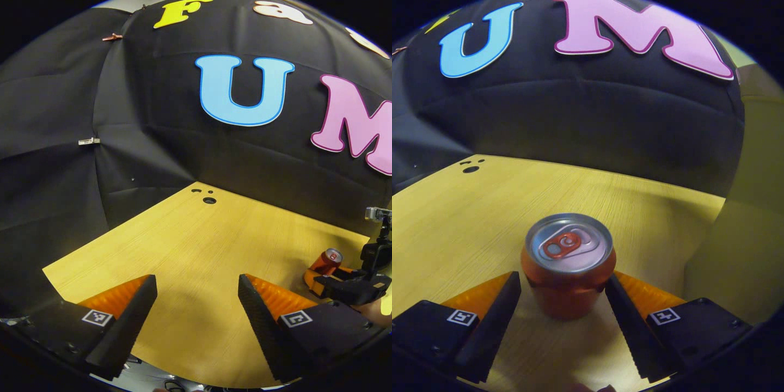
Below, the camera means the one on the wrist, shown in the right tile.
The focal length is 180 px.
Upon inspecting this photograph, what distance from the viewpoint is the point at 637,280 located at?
11.9 cm

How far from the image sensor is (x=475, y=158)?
52.7 cm

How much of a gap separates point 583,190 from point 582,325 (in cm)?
29.0

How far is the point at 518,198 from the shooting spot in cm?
32.1

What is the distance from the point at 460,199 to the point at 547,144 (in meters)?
0.271

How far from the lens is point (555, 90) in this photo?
30.7cm

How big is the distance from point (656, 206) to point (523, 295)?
11.59 inches

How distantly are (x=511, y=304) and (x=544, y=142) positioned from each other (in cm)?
42.6

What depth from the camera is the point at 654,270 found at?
197 mm

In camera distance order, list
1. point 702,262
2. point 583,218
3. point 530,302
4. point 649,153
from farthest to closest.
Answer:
point 649,153
point 702,262
point 530,302
point 583,218

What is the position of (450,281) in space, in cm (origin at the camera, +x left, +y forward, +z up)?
(16.0, 13.6, -11.7)

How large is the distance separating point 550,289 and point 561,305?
2.8 cm

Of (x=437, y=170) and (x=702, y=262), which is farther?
(x=437, y=170)

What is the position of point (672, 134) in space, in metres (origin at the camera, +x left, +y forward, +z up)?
(-0.185, 0.324, 0.148)

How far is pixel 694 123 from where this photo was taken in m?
0.281

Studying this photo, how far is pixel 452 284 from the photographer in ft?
0.437

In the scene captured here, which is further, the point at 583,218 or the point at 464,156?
the point at 464,156

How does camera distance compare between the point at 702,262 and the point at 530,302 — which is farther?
the point at 702,262

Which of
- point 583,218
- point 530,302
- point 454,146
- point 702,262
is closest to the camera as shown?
point 583,218

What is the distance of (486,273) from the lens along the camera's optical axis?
0.163m

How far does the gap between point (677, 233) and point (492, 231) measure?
0.303 meters

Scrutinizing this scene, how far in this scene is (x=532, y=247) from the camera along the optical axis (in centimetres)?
8.8

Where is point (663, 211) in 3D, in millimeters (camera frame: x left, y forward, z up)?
(-151, 324, -32)
